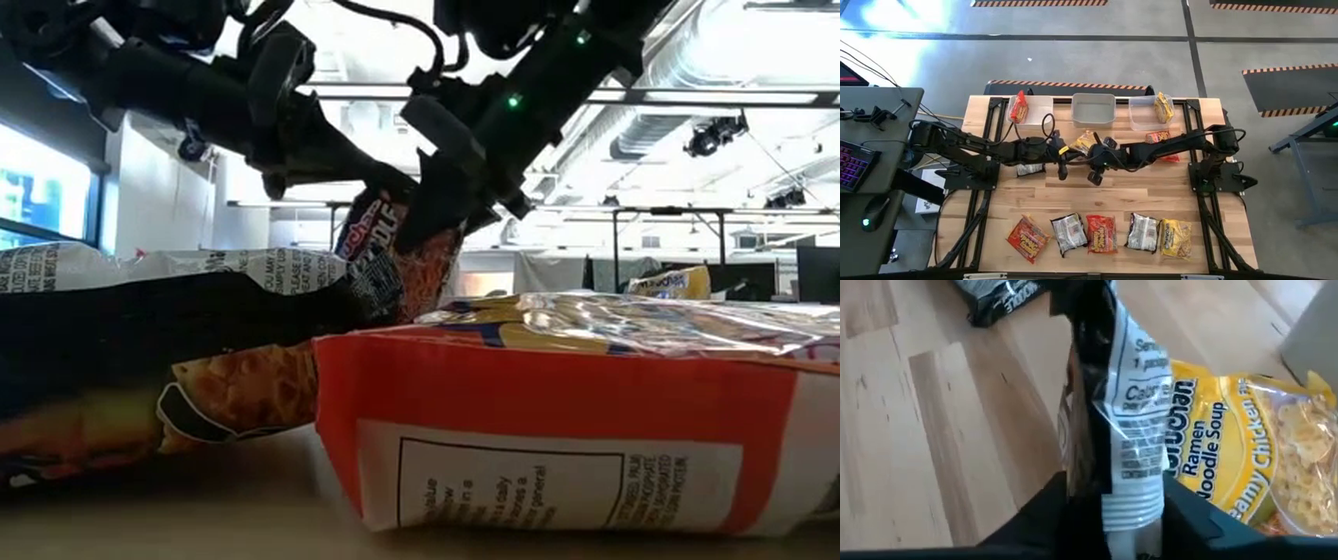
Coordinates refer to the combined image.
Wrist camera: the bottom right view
Operator: Estimate the camera's range to the spot at (1079, 439). Answer in centimeters. No need to be exact.
Robot: 7 centimetres
Operator: Estimate the camera's range to the packet seen at (1102, 423). Answer in centimeters. No need to be exact.
Robot: 7 centimetres
Operator: Estimate the camera's range to the spot at (1224, 395). Answer in centimeters. No need to be exact.
Robot: 20 centimetres
Operator: Estimate the camera's range to the spot at (1008, 504). Answer in centimeters. No need to be exact.
Robot: 20 centimetres
Operator: Estimate the camera's range to the spot at (1223, 313). Answer in centimeters. No need to be exact.
Robot: 28 centimetres
Operator: Estimate the camera's range to the spot at (1112, 314). Answer in centimeters. No need to be exact.
Robot: 6 centimetres
Operator: How far are the packet seen at (1102, 423) and the spot at (1008, 504) from each other? Answer in centimeters. No need to be exact.
Robot: 15 centimetres
